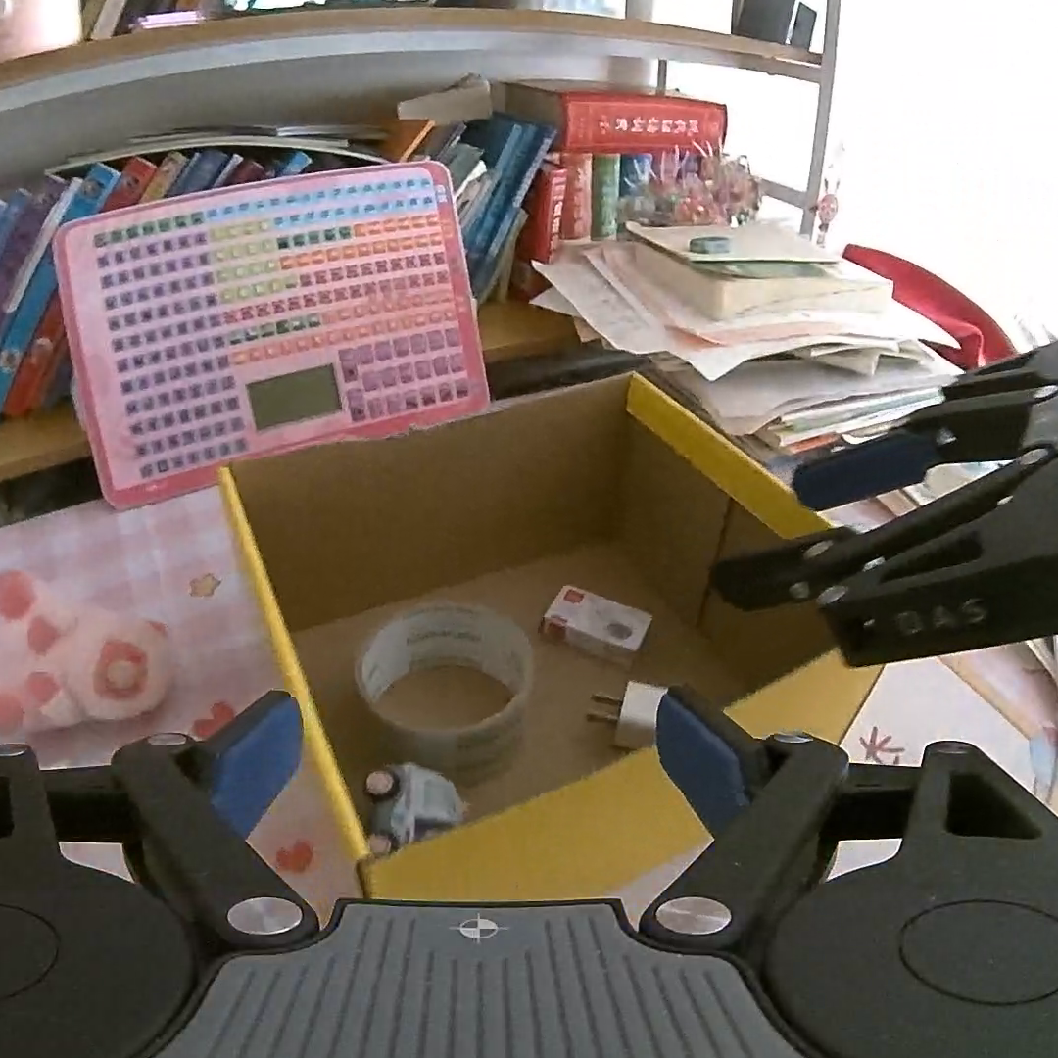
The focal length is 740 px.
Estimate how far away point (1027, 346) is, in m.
1.064
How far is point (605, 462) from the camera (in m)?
0.434
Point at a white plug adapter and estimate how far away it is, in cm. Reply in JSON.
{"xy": [635, 717], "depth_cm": 33.3}
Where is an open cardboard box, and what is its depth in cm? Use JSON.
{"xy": [705, 456], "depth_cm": 36.7}
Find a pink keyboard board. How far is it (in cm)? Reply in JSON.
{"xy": [275, 330], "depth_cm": 51.6}
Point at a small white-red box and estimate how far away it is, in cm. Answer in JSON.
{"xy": [596, 621], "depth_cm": 39.6}
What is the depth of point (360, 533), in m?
0.385
